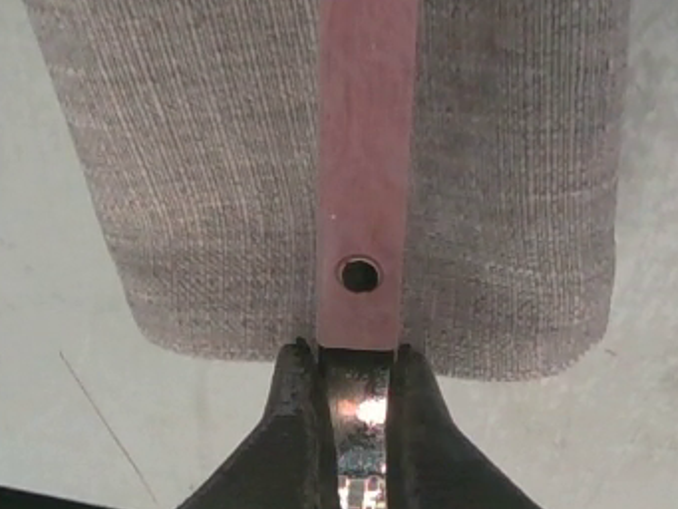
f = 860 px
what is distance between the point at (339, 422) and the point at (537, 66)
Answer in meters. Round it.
0.05 meters
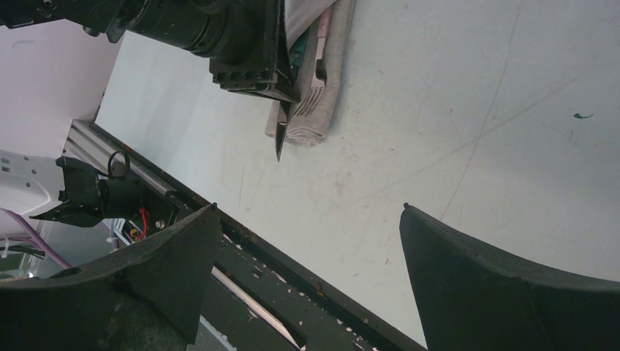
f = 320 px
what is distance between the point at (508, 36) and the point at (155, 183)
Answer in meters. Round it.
0.52 meters
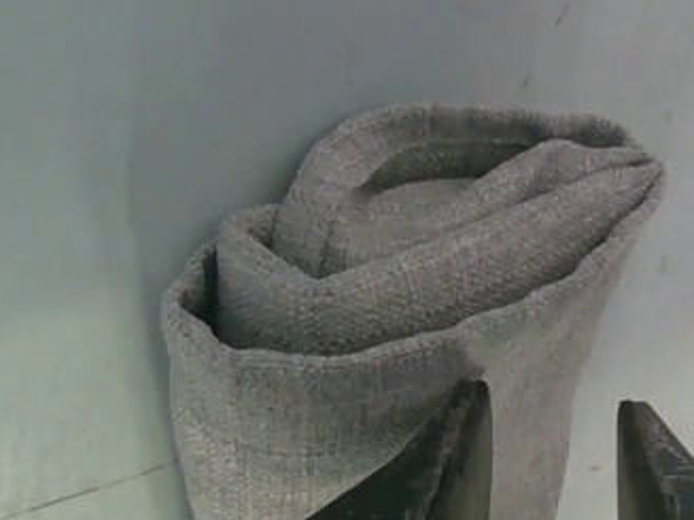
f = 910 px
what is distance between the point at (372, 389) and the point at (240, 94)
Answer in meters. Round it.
0.05 meters
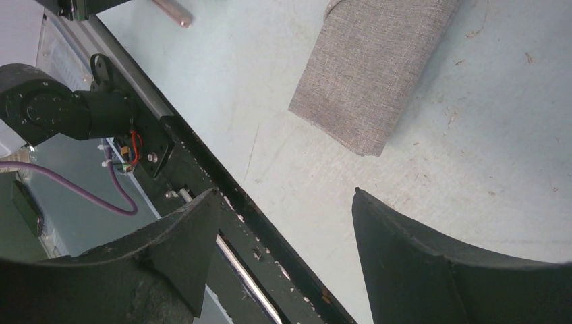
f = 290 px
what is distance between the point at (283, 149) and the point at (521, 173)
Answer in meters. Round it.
0.19 meters
